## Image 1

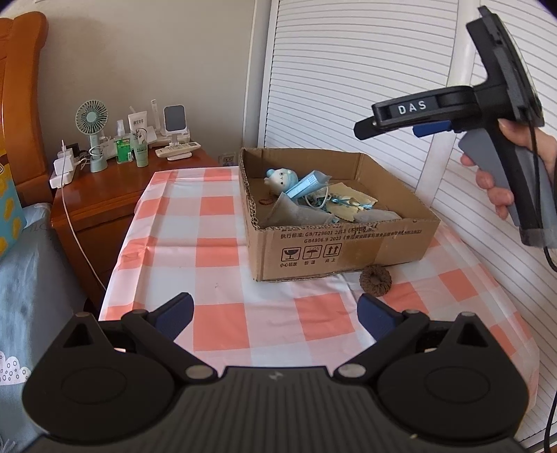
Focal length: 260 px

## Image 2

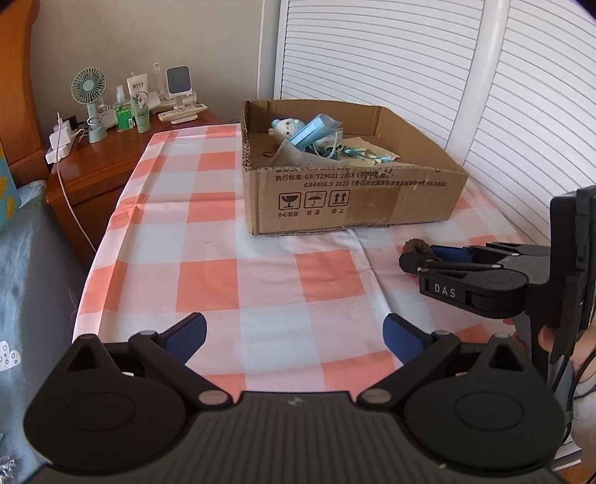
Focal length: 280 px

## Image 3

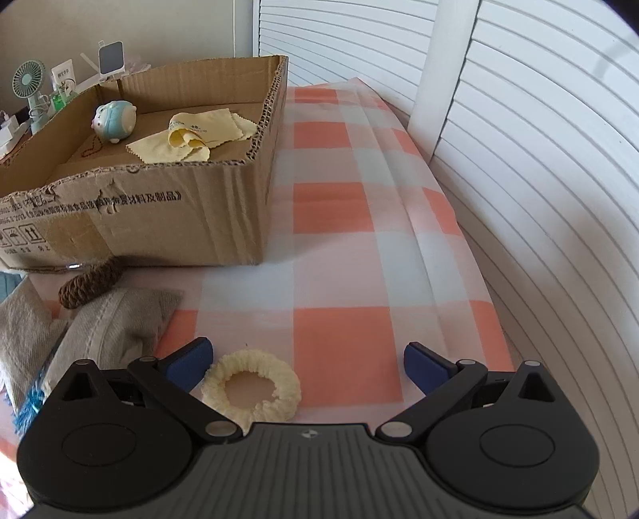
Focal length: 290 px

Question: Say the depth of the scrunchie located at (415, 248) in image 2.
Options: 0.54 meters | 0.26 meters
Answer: 0.26 meters

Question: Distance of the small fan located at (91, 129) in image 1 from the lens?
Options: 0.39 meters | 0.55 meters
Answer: 0.55 meters

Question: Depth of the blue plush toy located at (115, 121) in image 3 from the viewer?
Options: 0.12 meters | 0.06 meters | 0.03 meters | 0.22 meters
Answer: 0.22 meters

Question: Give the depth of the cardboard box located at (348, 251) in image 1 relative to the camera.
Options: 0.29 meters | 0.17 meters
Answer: 0.29 meters

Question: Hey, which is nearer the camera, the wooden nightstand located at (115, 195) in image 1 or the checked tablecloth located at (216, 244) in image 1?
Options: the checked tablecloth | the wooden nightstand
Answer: the checked tablecloth

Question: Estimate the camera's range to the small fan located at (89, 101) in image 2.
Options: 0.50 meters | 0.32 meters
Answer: 0.50 meters

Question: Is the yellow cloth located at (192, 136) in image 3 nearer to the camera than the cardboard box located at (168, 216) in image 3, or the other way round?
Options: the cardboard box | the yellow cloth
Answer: the cardboard box

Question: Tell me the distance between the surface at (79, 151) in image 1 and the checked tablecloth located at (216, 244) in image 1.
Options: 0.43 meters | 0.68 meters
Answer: 0.68 meters

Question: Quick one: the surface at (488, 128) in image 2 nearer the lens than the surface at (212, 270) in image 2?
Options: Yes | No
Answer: No

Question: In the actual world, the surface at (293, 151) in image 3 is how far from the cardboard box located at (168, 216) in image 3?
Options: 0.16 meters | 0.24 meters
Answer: 0.16 meters

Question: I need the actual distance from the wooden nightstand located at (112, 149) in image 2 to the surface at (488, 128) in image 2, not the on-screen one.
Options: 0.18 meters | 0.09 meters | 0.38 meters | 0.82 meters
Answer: 0.82 meters

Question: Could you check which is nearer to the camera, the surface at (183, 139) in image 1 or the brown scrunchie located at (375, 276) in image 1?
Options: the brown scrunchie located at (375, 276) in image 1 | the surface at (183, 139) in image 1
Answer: the brown scrunchie located at (375, 276) in image 1

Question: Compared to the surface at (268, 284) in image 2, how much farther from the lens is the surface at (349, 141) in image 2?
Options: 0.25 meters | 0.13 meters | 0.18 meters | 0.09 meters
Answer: 0.18 meters

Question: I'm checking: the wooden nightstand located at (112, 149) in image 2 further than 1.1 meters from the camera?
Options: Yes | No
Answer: No

